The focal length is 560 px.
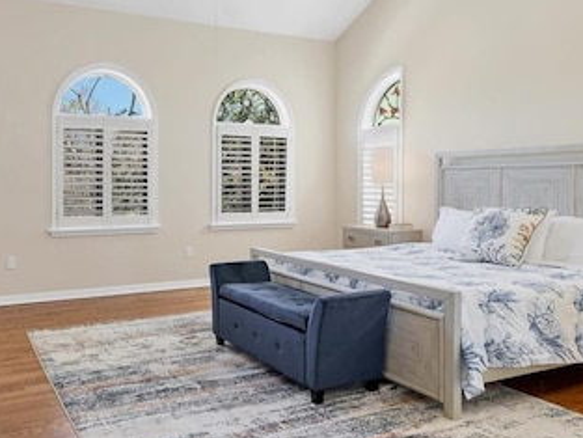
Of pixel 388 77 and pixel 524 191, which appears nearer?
pixel 524 191

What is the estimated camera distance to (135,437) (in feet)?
9.02

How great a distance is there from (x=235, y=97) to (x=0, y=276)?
136 inches

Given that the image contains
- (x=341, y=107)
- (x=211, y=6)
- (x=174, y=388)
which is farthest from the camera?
(x=341, y=107)

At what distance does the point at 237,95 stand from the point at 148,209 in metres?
1.85

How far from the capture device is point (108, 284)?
5965 mm

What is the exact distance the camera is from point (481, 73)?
571 cm

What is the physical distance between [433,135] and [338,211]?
6.00 feet

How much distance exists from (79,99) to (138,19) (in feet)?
3.76

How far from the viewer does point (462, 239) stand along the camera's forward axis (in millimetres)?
4885

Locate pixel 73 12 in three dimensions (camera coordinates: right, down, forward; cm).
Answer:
(-233, -221, 557)

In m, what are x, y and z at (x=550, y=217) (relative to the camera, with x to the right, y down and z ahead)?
(1.94, -0.02, 4.66)

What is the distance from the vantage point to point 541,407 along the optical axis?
3466mm

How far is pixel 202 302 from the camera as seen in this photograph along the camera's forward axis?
576cm

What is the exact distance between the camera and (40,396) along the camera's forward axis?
317 centimetres

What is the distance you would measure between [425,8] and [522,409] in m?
4.38

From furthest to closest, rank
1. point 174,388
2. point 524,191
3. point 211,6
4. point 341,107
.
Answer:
point 341,107, point 211,6, point 524,191, point 174,388

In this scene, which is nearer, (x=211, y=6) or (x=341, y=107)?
(x=211, y=6)

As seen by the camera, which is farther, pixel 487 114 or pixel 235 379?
pixel 487 114

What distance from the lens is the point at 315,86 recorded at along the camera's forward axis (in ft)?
24.4

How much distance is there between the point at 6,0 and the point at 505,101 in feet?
16.2

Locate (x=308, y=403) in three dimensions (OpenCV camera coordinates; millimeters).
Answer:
(72, 1053, 3276)

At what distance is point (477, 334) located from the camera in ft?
10.6
